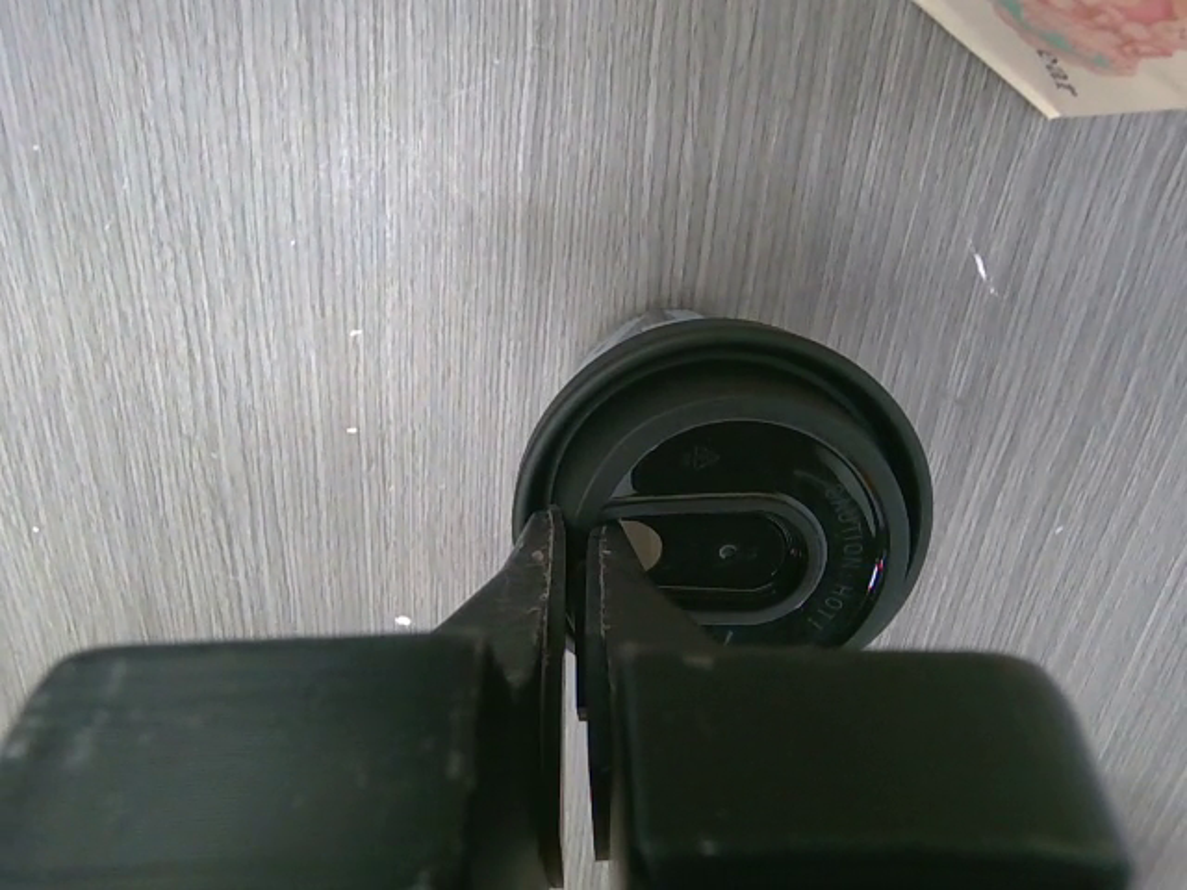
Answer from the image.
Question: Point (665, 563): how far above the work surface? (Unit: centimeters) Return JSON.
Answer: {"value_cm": 10.9}

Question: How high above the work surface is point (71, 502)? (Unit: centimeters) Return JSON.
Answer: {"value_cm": 0.0}

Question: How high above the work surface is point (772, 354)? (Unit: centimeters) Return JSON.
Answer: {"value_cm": 9.9}

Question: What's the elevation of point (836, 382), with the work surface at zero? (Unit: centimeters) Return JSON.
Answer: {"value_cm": 10.1}

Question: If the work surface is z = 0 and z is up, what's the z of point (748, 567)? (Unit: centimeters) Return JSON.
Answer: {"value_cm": 10.8}

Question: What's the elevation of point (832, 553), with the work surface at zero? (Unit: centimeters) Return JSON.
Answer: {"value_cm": 11.1}

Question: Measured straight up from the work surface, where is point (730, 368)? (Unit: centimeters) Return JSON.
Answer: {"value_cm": 10.1}

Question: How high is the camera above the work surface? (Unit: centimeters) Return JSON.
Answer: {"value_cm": 23.2}

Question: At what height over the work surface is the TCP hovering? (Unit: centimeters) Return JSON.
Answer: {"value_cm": 10.3}

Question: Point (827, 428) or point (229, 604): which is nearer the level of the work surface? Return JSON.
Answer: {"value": "point (229, 604)"}

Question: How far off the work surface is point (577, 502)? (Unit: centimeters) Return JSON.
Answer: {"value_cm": 11.3}

